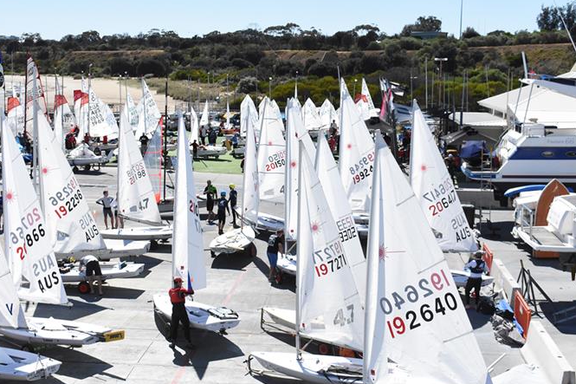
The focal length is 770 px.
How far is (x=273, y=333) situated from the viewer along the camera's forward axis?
48.2 feet

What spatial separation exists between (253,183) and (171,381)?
10.5 m

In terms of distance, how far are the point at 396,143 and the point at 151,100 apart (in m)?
13.4

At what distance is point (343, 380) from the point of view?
11550 millimetres

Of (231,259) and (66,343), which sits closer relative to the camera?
(66,343)

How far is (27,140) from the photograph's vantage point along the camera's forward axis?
37.8 metres

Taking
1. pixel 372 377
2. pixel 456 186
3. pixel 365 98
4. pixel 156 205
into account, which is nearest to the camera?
pixel 372 377

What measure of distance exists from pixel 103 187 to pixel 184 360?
1927 cm

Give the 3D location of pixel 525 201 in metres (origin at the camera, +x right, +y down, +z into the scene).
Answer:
(6.31, 0.25, 20.62)

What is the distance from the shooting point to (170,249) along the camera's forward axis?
69.8 feet

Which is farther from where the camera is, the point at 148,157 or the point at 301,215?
the point at 148,157

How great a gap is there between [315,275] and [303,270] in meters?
0.24

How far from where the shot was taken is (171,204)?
2371 cm

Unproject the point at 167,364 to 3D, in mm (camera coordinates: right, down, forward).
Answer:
(-2048, 2932, 13024)

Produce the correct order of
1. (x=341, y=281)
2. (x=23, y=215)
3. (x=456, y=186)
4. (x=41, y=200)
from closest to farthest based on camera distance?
(x=341, y=281) < (x=23, y=215) < (x=41, y=200) < (x=456, y=186)

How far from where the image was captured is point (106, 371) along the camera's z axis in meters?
12.7

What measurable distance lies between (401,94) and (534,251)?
1871cm

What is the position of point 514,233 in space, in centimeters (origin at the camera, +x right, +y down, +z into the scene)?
(577, 106, 1979)

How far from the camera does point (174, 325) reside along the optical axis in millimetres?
13557

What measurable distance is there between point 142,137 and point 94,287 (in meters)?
22.2

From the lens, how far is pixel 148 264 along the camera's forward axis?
777 inches

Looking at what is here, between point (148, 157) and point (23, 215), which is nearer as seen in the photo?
point (23, 215)

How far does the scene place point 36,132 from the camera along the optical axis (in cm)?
1789
